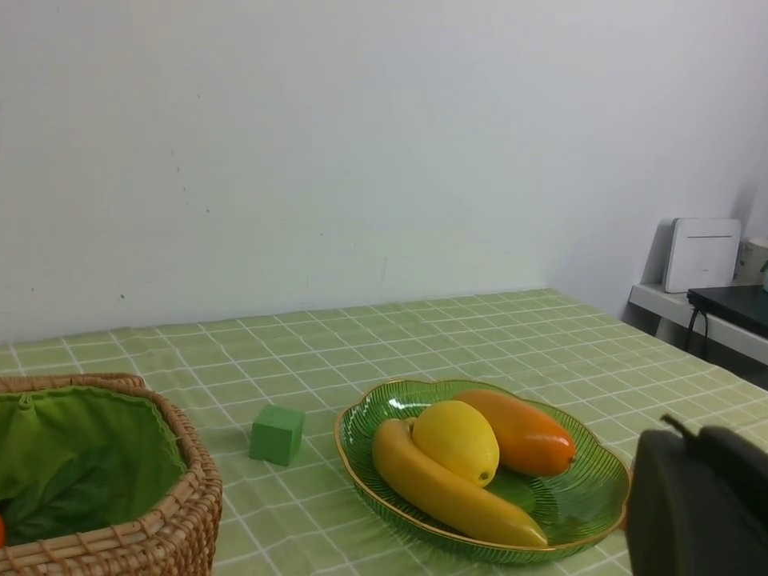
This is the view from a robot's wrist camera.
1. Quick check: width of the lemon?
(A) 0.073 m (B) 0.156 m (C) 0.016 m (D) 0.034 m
(A) 0.073 m
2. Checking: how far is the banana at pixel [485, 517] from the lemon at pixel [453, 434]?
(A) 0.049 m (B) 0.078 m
(B) 0.078 m
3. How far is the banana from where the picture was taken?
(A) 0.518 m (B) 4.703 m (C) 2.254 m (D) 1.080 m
(A) 0.518 m
